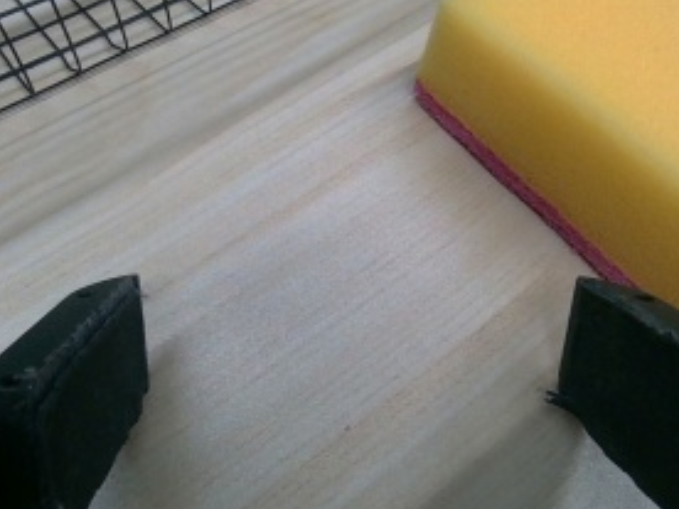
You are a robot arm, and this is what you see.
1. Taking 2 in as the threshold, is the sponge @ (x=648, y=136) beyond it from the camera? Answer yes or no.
yes
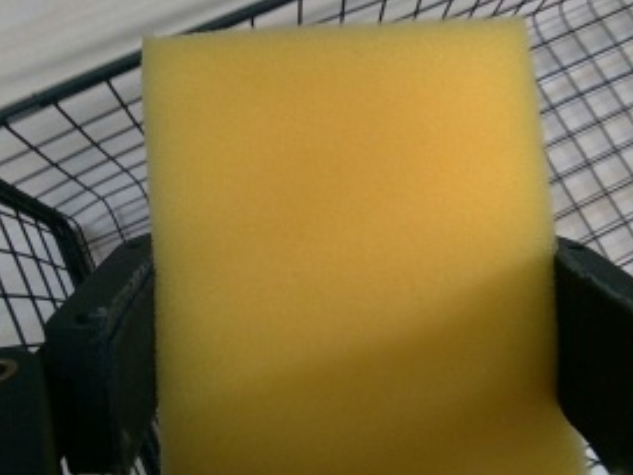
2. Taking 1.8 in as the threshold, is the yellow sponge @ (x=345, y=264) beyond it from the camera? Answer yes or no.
yes
